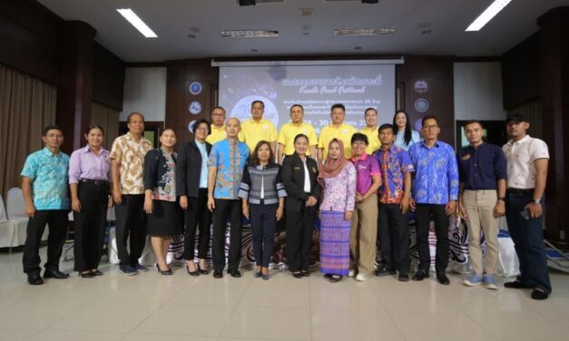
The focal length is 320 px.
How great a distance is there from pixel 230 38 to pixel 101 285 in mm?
5338

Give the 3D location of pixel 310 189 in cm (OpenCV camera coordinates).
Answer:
(26, 18, 320)

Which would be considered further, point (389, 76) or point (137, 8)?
point (389, 76)

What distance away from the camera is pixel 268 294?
8.75 ft

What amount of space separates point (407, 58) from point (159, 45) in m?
5.52

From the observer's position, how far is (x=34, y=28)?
541cm

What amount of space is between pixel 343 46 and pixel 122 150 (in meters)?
5.40

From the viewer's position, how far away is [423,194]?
3127mm

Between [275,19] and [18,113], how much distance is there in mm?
4614

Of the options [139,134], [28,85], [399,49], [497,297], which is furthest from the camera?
[399,49]

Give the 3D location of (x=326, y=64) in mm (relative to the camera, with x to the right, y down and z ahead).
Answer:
(949, -2404, 7348)

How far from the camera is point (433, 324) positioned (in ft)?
6.93

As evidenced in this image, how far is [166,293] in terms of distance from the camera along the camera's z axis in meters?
2.66

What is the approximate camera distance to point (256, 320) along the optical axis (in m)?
2.12

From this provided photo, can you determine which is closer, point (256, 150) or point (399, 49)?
point (256, 150)

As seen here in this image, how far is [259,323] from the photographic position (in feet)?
6.81

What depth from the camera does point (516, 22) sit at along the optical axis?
595 cm

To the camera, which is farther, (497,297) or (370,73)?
(370,73)

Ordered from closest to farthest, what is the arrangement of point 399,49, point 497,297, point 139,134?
point 497,297 → point 139,134 → point 399,49

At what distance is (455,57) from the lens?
24.5 feet

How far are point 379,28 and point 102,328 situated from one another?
6.39m

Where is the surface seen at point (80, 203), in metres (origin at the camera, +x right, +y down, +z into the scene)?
(-1.96, 0.32, 3.11)

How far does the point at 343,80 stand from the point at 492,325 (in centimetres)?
601
